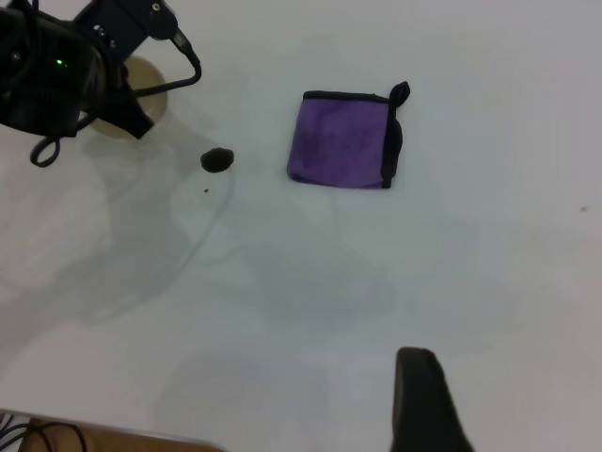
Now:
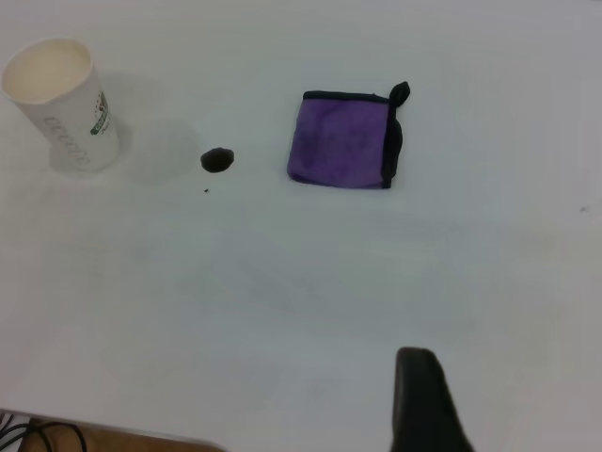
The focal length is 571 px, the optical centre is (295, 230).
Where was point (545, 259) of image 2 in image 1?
[544, 259]
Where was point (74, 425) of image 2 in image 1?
[74, 425]
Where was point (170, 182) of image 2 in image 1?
[170, 182]
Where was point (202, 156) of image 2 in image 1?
[202, 156]
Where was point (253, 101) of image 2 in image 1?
[253, 101]
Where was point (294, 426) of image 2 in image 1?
[294, 426]
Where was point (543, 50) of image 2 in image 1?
[543, 50]
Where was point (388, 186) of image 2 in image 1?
[388, 186]
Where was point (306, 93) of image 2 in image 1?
[306, 93]
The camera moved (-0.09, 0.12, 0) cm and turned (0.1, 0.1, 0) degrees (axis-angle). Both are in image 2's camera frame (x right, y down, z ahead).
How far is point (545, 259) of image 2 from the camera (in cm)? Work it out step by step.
Same point in image 1: (544, 259)
Lens distortion: small
Corrected for the turn = (544, 259) rotated by (-0.1, -0.1, 0) degrees = (543, 260)
Shift in x = 543 - 545 = -2 px, too small to triangulate
Estimated depth ≈ 51.8 cm
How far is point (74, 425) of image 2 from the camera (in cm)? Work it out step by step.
Same point in image 1: (74, 425)
Lens distortion: small
Corrected for the turn = (74, 425) rotated by (-0.1, -0.1, 0) degrees = (73, 426)
Shift in x = 73 - 74 = -1 px, too small to triangulate
Estimated depth ≈ 47.8 cm
